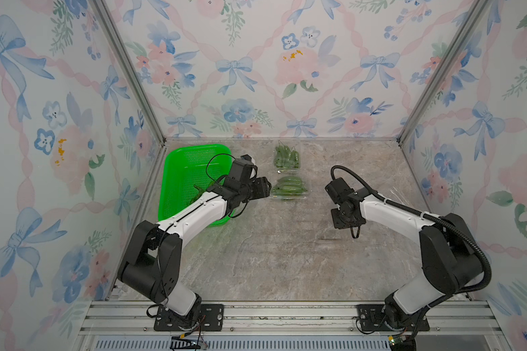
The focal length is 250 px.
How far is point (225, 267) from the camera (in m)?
0.85
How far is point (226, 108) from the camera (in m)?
1.13
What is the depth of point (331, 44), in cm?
91.6
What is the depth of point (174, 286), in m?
0.48
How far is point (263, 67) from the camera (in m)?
0.99
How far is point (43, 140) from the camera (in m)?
0.59
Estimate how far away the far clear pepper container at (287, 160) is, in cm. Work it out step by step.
Edge pixels: (273, 157), (301, 162)
Physical size ≈ 12.8 cm
Size in pixels = √((301 - 273)² + (162 - 157)²) = 28 px
Distance from the camera = focal length · physical size / size in pixels = 250 · 12.8 / 28 = 114.3 cm
